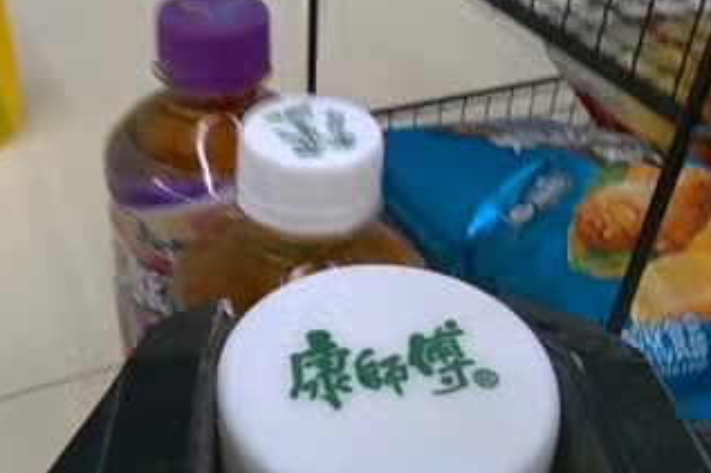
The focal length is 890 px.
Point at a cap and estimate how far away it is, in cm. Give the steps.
Location: (386, 397)
Edges: (220, 449), (552, 449)
Size in the image = 552 - 220 = 332 px
Physical size ≈ 2.8 cm
Depth = focal length · physical size / size in the image = 890 · 2.8 / 332 = 7.5 cm
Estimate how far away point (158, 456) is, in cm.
6.7
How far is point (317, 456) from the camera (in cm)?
7.2
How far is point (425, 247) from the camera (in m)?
0.319
